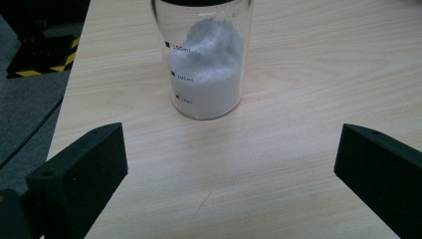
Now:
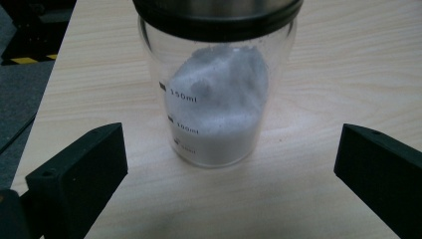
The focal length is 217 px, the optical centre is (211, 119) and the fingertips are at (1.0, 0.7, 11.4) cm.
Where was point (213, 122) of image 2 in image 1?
[203, 74]
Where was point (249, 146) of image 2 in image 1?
[232, 101]
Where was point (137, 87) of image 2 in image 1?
[145, 68]
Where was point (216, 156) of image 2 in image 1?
[207, 105]
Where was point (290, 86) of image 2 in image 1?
[266, 62]
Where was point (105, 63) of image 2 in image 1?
[117, 52]
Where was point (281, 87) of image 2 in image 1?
[259, 63]
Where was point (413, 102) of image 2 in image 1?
[364, 69]
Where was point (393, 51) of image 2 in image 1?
[352, 34]
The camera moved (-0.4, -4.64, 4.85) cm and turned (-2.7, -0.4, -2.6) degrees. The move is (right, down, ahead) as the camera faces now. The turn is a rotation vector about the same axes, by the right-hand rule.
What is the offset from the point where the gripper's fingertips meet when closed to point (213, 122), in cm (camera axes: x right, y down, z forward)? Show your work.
Match in image 1: (203, 74)
Lens distortion: small
Without the rotation = (203, 74) rotated by (2.7, 0.4, 2.6) degrees = (207, 63)
Shift in y = 63 − 122 = -59 px
Pixels from centre = 63 − 119 = -56 px
Depth = (focal length × move down − pixels from centre × move ahead) / shift = (217 × (-4.64) − (-56) × 4.85) / (-59) = (-1006.88 − (-271.6)) / (-59) = -735.28 / (-59) = 12.5 cm
Right of the camera = (x − centre x) × depth / focal length = (213 − 211) × 12.5 / 217 = 0.1 cm
Down from the camera = (y − centre y) × depth / focal length = (122 − 119) × 12.5 / 217 = 0.2 cm
Offset = (right, down, depth) − fingertips = (0.1, 0.2, 12.5) − (1.0, 0.7, 11.4) = (-0.9, -0.5, 1.1) cm
Between the fingers? maybe
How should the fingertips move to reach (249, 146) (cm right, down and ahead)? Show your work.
Match in image 1: (232, 101)
Lens distortion: small
Without the rotation = (232, 101) rotated by (2.7, 0.4, 2.6) degrees = (235, 92)
Shift in y = 92 − 146 = -54 px
Pixels from centre = 92 − 119 = -27 px
Depth = (focal length × move down − pixels from centre × move ahead) / shift = (217 × (-4.64) − (-27) × 4.85) / (-54) = (-1006.88 − (-130.95)) / (-54) = -875.93 / (-54) = 16.2 cm
Right of the camera = (x − centre x) × depth / focal length = (249 − 211) × 16.2 / 217 = 2.8 cm
Down from the camera = (y − centre y) × depth / focal length = (146 − 119) × 16.2 / 217 = 2.0 cm
Offset = (right, down, depth) − fingertips = (2.8, 2.0, 16.2) − (1.0, 0.7, 11.4) = (1.8, 1.3, 4.8) cm
Between the fingers? no
